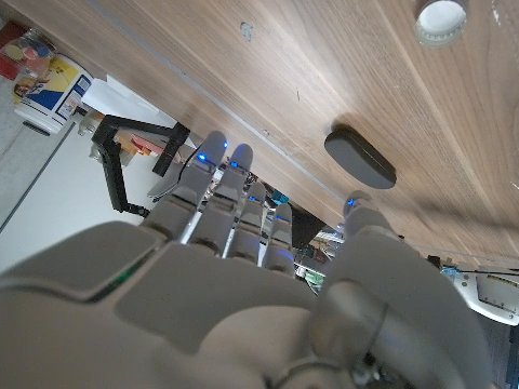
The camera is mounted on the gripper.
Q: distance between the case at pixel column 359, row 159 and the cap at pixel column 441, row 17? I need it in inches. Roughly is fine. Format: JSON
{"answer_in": 9}

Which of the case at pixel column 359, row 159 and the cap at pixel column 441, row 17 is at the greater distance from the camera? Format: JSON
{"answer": "case"}

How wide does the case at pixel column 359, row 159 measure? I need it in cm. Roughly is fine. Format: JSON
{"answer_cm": 6}

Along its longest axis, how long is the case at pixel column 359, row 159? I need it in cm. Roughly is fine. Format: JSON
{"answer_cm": 15}

